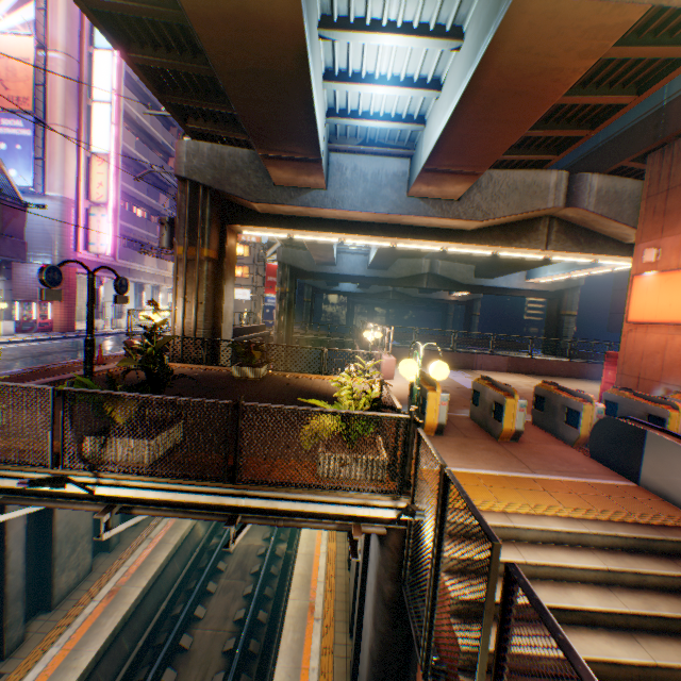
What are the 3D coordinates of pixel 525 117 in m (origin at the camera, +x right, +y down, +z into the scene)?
(4.44, -5.36, 8.19)

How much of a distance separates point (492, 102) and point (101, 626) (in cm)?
1644

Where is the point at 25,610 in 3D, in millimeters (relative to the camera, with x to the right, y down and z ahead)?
(-7905, 6758, 8531)

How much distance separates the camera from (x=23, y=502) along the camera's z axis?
534cm

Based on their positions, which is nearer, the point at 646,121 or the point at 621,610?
the point at 621,610

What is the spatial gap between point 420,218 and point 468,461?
10646 mm

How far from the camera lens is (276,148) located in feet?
35.4

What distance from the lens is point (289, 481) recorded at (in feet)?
16.0

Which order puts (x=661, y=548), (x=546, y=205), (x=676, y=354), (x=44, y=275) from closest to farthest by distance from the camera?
1. (x=661, y=548)
2. (x=44, y=275)
3. (x=676, y=354)
4. (x=546, y=205)

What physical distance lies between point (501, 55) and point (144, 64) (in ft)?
31.0

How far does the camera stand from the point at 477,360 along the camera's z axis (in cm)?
1980

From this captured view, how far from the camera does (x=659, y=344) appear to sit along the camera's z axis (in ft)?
34.7

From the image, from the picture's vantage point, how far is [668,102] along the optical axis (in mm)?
11008

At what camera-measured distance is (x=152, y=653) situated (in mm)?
9719

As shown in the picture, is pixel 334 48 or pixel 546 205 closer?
pixel 334 48

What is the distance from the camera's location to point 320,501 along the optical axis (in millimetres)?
5078

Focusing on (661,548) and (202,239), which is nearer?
(661,548)

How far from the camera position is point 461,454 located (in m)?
6.80

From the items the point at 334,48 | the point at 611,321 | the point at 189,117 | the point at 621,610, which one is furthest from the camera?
the point at 611,321

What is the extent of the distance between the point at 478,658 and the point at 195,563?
47.3ft

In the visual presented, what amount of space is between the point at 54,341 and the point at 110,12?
61.5 ft

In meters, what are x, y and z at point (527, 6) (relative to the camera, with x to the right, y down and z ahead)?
(2.95, -5.27, 5.38)

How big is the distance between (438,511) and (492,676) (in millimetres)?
1398
